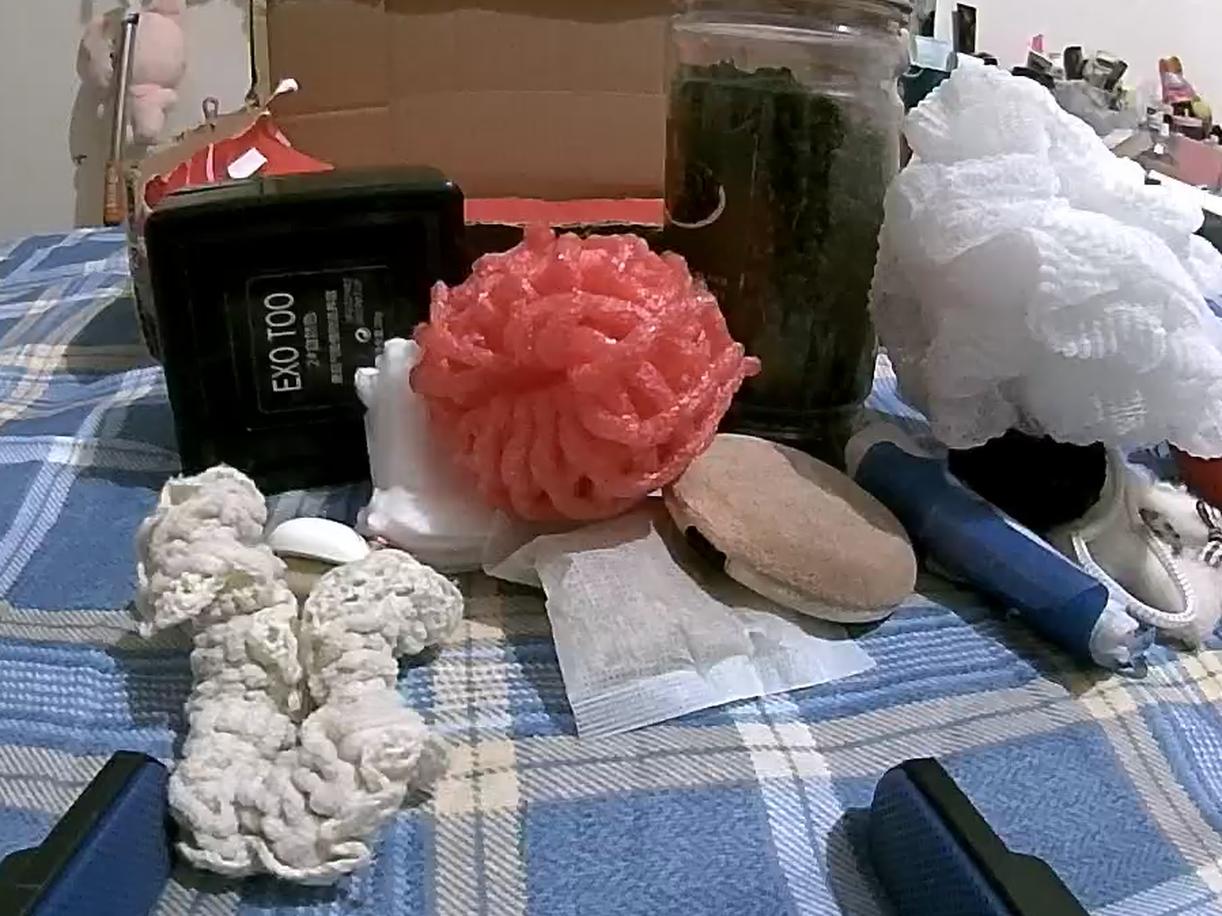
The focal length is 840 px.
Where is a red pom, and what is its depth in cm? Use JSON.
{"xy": [583, 367], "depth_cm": 12.7}
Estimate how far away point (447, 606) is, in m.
0.14
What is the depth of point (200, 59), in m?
1.14
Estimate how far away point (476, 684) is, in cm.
13.4
